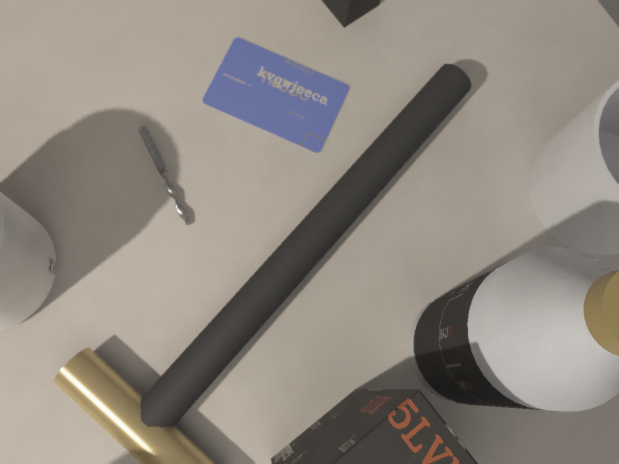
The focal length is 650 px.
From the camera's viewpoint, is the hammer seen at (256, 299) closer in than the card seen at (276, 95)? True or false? true
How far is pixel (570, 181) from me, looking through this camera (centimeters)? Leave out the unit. 38.4
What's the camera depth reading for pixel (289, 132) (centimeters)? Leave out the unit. 43.4
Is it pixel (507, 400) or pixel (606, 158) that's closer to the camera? pixel (507, 400)
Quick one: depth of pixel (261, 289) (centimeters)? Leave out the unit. 38.3
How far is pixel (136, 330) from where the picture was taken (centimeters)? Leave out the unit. 39.7
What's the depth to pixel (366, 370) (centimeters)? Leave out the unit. 40.2
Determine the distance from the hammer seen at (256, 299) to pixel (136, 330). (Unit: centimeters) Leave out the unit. 7.8
